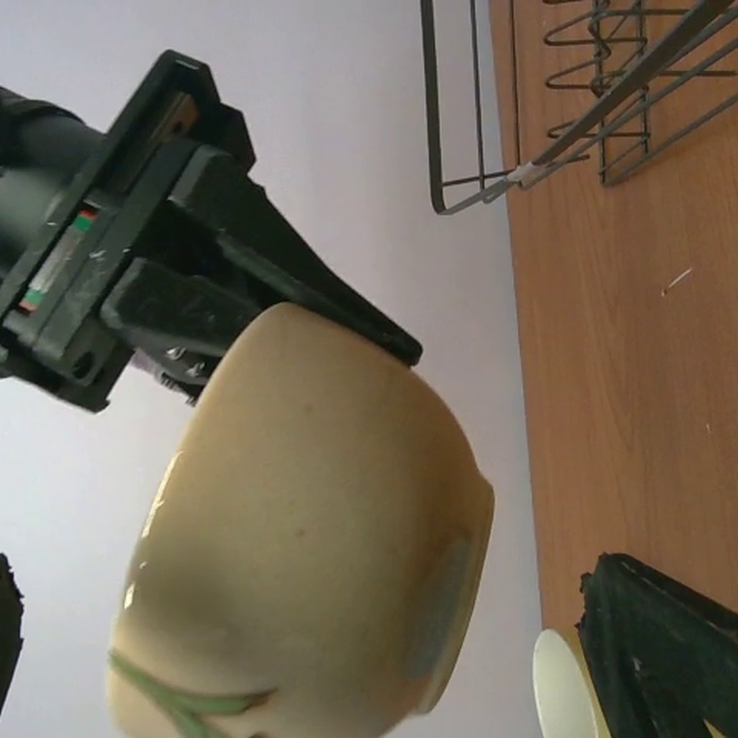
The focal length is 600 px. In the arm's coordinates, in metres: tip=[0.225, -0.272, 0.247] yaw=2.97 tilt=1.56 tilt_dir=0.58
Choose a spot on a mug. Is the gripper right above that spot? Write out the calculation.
Mug: pixel (305, 575)
Going straight down, the gripper lands: right of the image
Error right in the image: about -0.003 m
Error up in the image: about -0.012 m
Image right, in the arm's axes = (cos(yaw), sin(yaw)) = (cos(2.97), sin(2.97)) = (-0.985, 0.171)
Image up, in the arm's axes = (-sin(yaw), cos(yaw)) = (-0.171, -0.985)
Move = error right * image right + error up * image up = -0.003 * (-0.985, 0.171) + (-0.012) * (-0.171, -0.985) = (0.005, 0.011) m
New position = tip + move = (0.225, -0.272) + (0.005, 0.011) = (0.230, -0.261) m
Distance to move = sqrt(0.005^2 + 0.011^2) = 0.012 m
Lined up (within 0.02 m)? 0.012 < 0.02, so yes
